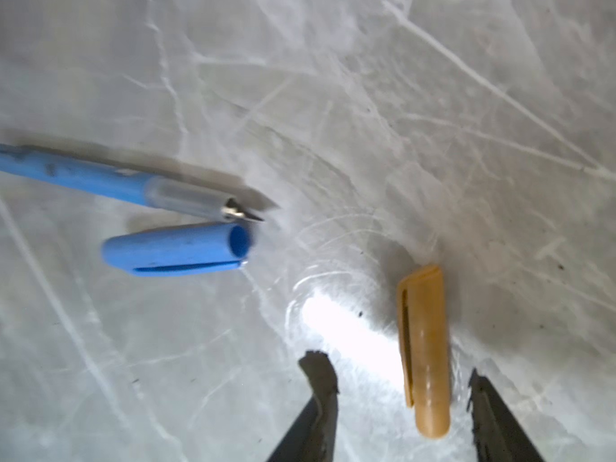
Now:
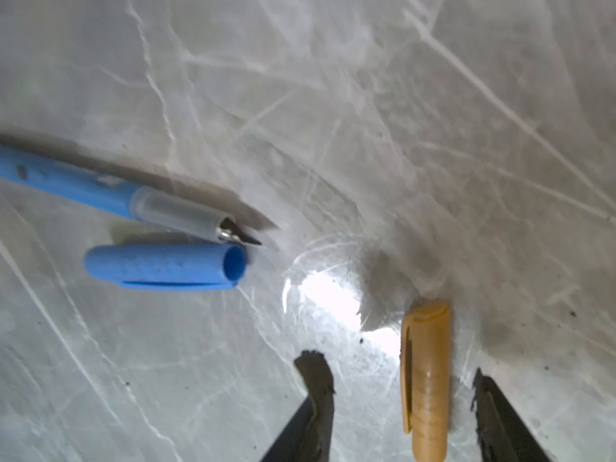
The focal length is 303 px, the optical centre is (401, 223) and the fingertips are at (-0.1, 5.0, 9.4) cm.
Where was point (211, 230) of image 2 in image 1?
[218, 209]
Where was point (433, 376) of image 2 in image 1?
[429, 334]
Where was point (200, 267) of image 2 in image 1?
[207, 245]
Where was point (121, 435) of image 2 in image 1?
[127, 439]
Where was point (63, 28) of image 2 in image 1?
[91, 43]
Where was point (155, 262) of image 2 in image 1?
[166, 243]
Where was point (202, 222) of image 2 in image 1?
[209, 202]
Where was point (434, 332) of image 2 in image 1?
[425, 289]
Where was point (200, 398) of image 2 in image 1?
[205, 390]
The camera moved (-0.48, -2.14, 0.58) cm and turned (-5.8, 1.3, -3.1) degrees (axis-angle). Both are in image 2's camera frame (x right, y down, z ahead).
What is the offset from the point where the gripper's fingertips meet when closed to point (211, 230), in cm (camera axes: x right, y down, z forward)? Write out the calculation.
Same point in image 1: (218, 209)
Lens distortion: small
Corrected for the turn = (218, 209) rotated by (5.8, -1.3, 3.1) degrees = (208, 167)
Disparity in y = 167 - 230 = -63 px
Pixels from centre = 167 - 223 = -56 px
Depth = (focal length × move down - pixels from centre × move ahead) / disparity = (303 × (-2.14) - (-56) × 0.58) / (-63) = (-648.42 - (-32.48)) / (-63) = -615.94 / (-63) = 9.8 cm
Right of the camera = (x - centre x) × depth / focal length = (211 - 401) × 9.8 / 303 = -6.1 cm
Down from the camera = (y - centre y) × depth / focal length = (230 - 223) × 9.8 / 303 = 0.2 cm
Offset = (right, down, depth) - fingertips = (-6.1, 0.2, 9.8) - (-0.1, 5.0, 9.4) = (-6.0, -4.8, 0.4) cm
Between the fingers? no
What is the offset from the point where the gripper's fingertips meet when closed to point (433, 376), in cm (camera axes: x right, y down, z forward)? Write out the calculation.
Same point in image 1: (429, 334)
Lens distortion: small
Corrected for the turn = (429, 334) rotated by (5.8, -1.3, 3.1) degrees = (416, 301)
Disparity in y = 301 - 376 = -75 px
Pixels from centre = 301 - 223 = 78 px
Depth = (focal length × move down - pixels from centre × move ahead) / disparity = (303 × (-2.14) - 78 × 0.58) / (-75) = (-648.42 - 45.24) / (-75) = -693.66 / (-75) = 9.2 cm
Right of the camera ≈ 1.0 cm
Down from the camera ≈ 4.4 cm
Offset = (right, down, depth) - fingertips = (1.0, 4.4, 9.2) - (-0.1, 5.0, 9.4) = (1.1, -0.6, -0.2) cm
Between the fingers? yes
